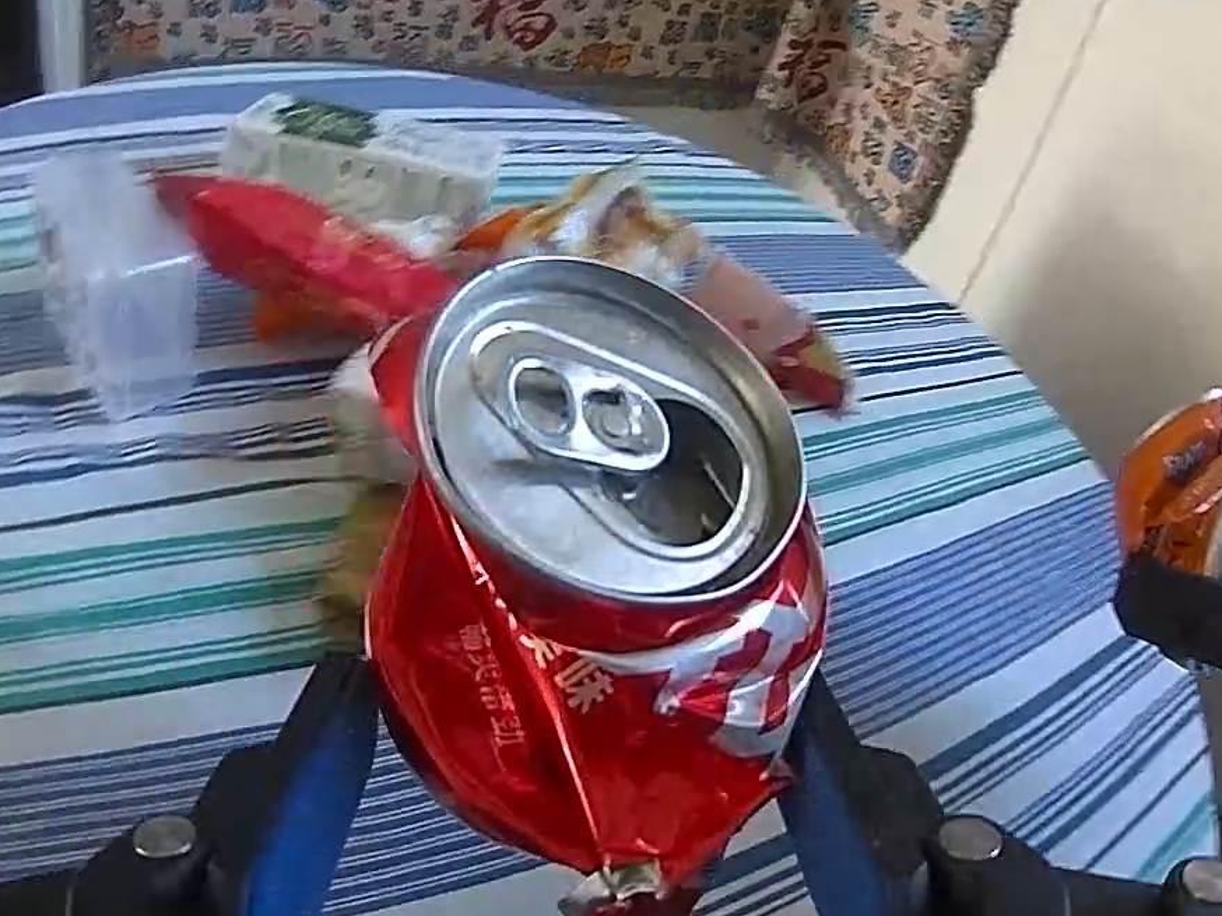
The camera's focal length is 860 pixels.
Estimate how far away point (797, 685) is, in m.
0.11
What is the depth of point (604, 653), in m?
0.10
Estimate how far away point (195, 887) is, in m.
0.07
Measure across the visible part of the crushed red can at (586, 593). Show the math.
Real size ~ 6.1 cm
Endpoints: (372, 586), (826, 601)
Size in pixels = sqrt((826 - 372)**2 + (601 - 586)**2) = 454 px
